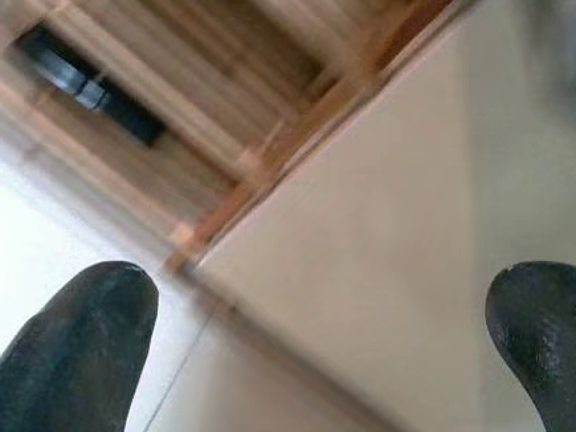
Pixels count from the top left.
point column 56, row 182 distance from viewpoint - 0.75 m
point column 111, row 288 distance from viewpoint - 0.08 m
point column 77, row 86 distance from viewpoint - 0.76 m
